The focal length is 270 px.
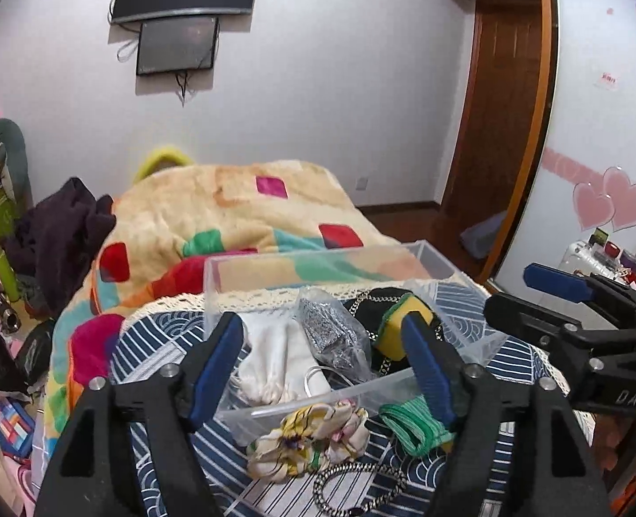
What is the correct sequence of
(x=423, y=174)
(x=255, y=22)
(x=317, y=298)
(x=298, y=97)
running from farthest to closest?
(x=423, y=174) → (x=298, y=97) → (x=255, y=22) → (x=317, y=298)

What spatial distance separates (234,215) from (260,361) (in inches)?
18.44

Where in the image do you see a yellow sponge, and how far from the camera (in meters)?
(391, 336), 0.195 meters

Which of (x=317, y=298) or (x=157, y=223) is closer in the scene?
(x=317, y=298)

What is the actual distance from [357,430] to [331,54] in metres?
1.665

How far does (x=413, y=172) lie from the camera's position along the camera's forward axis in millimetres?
2009

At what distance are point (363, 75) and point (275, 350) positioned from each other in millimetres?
1705

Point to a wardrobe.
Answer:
[598,137]

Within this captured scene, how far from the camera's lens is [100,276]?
44.0 centimetres

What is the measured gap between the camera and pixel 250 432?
150 mm

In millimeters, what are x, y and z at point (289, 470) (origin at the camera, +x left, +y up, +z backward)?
(20, -143, -143)

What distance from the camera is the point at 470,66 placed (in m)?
1.524

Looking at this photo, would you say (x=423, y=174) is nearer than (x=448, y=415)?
No

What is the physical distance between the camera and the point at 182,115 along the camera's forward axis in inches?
44.08

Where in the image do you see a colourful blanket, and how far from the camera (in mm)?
(243, 212), 602 mm

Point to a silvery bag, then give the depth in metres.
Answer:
(329, 336), 0.213 metres

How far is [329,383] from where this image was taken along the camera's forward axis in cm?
20.8

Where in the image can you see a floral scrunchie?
(310, 439)

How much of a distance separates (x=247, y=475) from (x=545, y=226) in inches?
54.40

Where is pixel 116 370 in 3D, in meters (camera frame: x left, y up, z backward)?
(0.197, -0.112, -0.197)

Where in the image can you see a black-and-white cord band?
(358, 487)

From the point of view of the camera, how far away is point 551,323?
8.9cm

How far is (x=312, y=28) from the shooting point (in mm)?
1100
